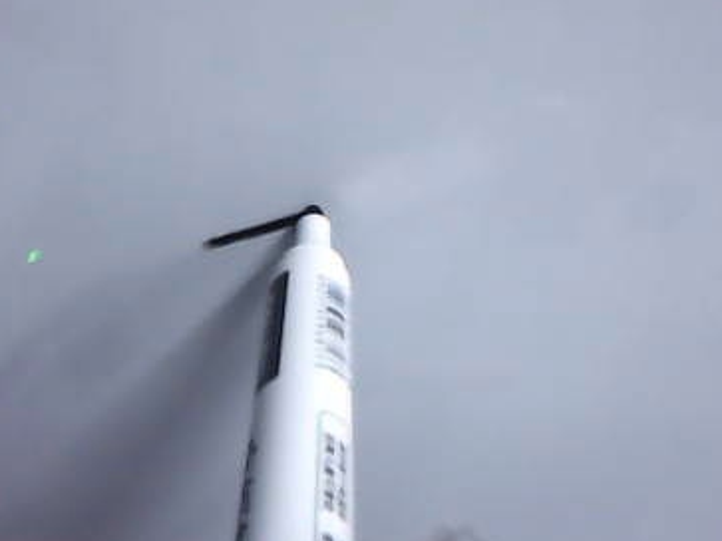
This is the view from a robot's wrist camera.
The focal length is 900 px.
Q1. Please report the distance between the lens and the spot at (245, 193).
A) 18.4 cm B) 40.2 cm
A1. A) 18.4 cm

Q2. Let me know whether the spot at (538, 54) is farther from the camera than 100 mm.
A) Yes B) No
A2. A) Yes

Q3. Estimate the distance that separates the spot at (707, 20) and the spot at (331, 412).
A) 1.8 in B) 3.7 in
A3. B) 3.7 in

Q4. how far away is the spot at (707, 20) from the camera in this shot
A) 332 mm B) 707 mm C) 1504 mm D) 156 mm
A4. D) 156 mm

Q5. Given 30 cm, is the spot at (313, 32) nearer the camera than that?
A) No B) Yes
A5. B) Yes

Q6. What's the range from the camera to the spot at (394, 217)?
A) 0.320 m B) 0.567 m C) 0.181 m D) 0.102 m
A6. C) 0.181 m

